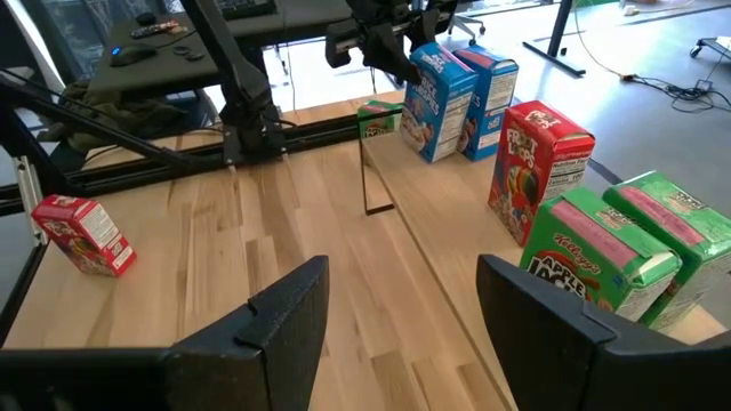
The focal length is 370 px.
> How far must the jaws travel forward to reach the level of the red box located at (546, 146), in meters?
0.205m.
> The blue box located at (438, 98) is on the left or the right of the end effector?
Right.
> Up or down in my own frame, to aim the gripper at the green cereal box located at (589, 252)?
Down.
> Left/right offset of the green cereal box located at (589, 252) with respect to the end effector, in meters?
Right by 0.120m.
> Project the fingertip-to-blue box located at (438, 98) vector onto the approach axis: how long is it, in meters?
0.327m.
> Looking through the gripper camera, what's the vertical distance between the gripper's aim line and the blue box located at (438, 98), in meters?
Up by 0.023m.
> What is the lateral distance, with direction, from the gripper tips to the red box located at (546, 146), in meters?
Right by 0.132m.
